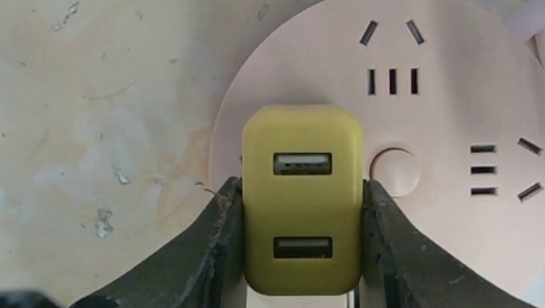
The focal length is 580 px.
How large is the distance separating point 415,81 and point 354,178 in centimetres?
5.5

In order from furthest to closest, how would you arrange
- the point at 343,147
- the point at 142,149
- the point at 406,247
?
the point at 142,149
the point at 343,147
the point at 406,247

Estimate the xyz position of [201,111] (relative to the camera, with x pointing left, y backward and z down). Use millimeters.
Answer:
(23, -191, -14)

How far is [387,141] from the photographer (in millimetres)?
164

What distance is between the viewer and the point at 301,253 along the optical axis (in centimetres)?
12.3

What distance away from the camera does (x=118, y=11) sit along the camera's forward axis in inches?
7.07

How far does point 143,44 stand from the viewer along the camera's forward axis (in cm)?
18.3

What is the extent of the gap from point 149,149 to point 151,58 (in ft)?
0.095

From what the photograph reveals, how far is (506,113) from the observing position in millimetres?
165

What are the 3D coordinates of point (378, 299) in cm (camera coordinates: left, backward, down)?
(-1.7, -9.2, 2.3)

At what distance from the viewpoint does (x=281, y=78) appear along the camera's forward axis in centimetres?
16.3

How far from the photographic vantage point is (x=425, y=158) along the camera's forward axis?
16.5 centimetres

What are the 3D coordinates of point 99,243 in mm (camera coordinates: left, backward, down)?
(53, -184, 27)

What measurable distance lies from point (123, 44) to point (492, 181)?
11.9cm

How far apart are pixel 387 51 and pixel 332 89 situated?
1.9cm

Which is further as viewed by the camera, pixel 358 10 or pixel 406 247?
pixel 358 10

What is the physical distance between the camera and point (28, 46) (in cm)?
17.2

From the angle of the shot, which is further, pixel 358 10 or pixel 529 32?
pixel 529 32

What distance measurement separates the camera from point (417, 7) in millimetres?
161

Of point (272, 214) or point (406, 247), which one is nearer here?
point (406, 247)

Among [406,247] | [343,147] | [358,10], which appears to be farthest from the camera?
[358,10]

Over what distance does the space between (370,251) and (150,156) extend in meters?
0.099

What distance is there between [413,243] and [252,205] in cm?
3.6
